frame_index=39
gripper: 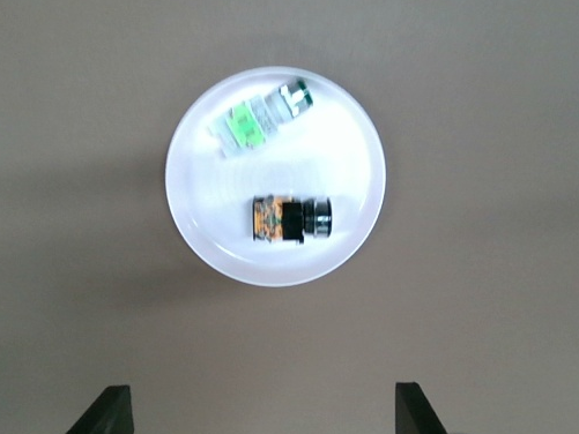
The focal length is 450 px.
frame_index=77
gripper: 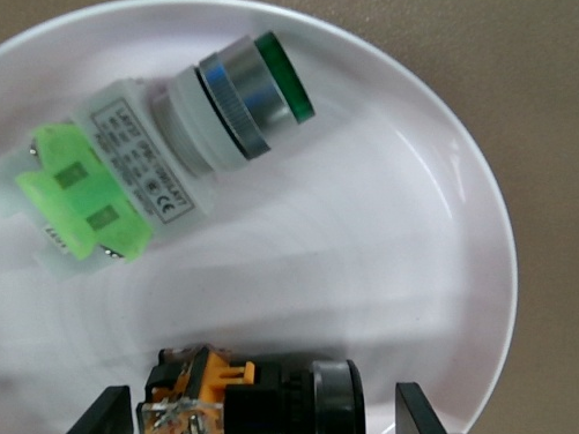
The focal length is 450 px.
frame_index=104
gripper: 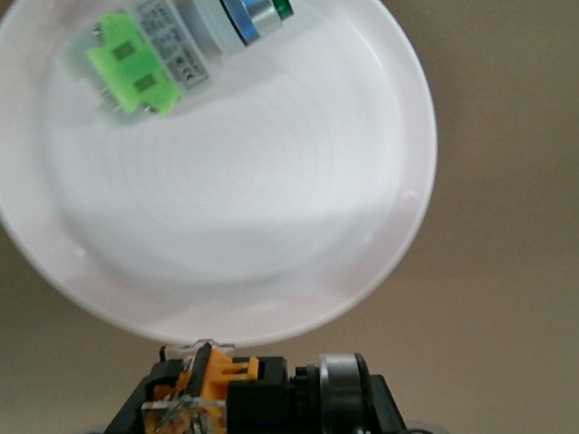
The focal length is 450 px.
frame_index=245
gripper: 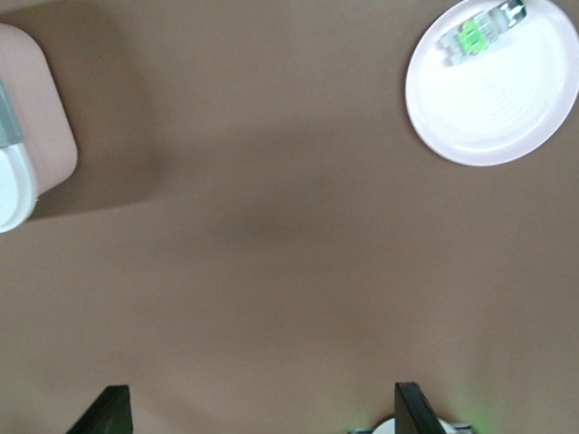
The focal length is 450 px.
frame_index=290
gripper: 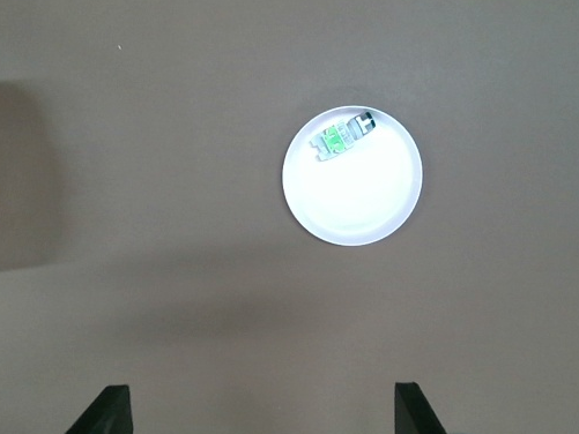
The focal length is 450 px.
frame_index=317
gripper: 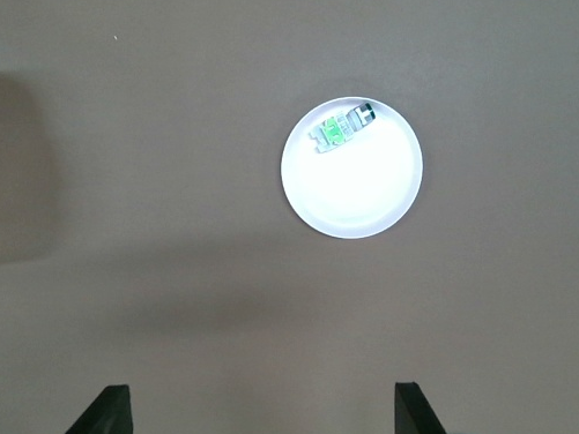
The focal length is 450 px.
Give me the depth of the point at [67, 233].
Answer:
approx. 62.6 cm
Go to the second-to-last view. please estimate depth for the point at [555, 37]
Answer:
approx. 57.6 cm
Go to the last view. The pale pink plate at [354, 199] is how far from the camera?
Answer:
approx. 60.4 cm
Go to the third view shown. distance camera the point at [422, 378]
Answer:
approx. 28.2 cm
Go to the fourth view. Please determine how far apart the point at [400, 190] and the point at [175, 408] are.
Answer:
approx. 51.1 cm
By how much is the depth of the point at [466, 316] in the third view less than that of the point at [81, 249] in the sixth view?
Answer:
37.0 cm
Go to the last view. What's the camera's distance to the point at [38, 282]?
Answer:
approx. 63.7 cm
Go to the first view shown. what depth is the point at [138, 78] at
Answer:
approx. 36.1 cm
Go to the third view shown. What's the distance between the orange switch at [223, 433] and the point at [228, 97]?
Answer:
approx. 12.9 cm
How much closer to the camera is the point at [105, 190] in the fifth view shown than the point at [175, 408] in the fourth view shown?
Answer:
11.4 cm
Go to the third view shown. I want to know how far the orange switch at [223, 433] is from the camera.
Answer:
approx. 12.4 cm
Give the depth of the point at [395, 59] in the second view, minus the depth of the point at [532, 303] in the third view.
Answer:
-12.9 cm
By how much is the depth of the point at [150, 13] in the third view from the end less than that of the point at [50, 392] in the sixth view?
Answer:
13.5 cm
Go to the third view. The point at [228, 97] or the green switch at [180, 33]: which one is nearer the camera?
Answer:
the green switch at [180, 33]
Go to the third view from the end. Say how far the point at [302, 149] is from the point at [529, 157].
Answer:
approx. 27.2 cm
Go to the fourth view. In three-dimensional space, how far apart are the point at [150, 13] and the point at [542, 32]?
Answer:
approx. 43.8 cm
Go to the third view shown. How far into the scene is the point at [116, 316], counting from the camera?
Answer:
approx. 21.9 cm
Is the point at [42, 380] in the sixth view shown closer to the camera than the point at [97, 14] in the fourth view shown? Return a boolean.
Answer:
false
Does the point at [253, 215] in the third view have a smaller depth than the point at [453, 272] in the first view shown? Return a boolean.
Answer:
true
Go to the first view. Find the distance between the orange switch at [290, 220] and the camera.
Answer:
approx. 37.1 cm
